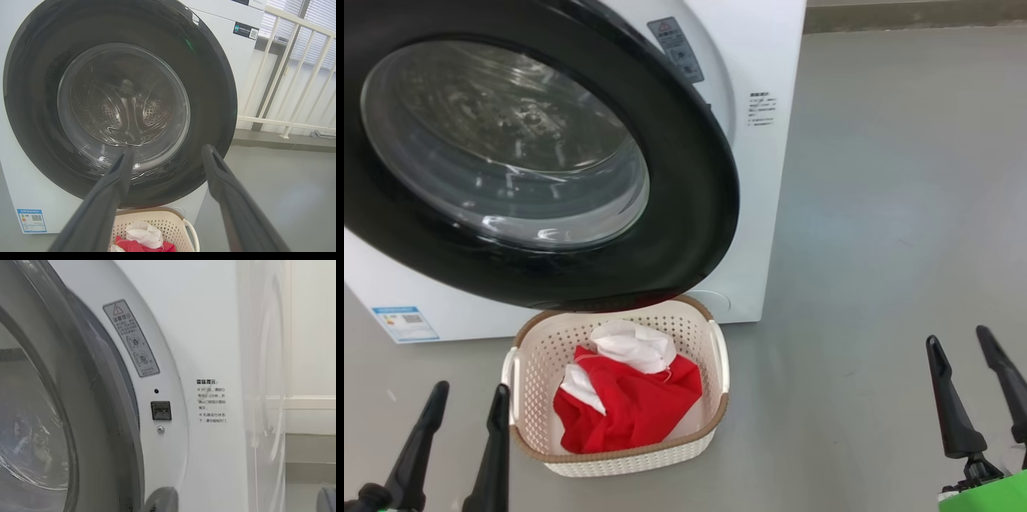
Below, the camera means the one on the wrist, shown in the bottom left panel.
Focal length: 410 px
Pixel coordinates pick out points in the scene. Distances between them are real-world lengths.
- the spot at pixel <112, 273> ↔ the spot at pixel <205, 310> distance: 106 mm
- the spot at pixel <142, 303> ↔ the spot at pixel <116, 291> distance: 31 mm
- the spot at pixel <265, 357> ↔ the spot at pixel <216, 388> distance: 152 mm
